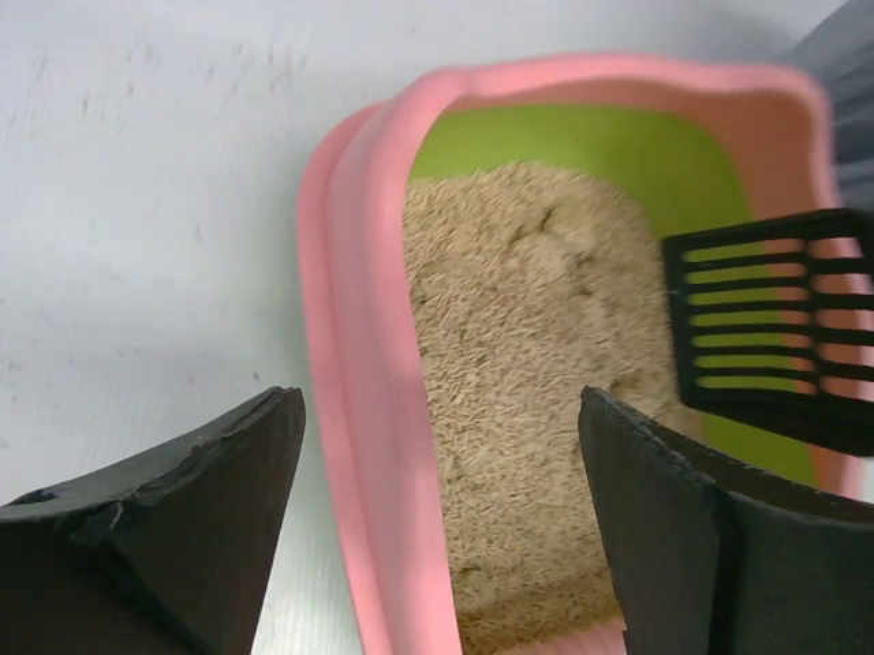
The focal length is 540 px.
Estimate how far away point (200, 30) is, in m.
0.328
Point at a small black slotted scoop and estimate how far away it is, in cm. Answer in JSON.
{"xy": [772, 324], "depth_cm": 25.5}
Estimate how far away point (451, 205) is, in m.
0.340
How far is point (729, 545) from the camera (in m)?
0.070
